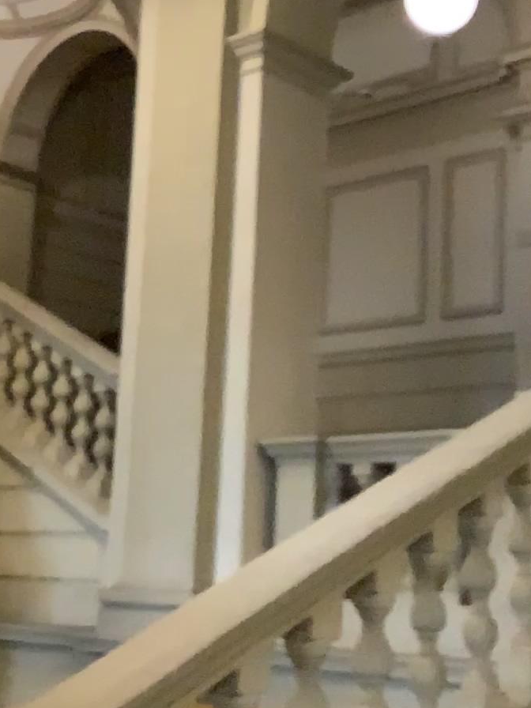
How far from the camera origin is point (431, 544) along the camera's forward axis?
3.91m

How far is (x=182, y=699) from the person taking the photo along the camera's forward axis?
299 cm

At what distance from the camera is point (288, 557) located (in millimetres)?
3318

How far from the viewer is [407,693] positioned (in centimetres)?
376

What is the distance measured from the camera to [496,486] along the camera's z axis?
417 centimetres
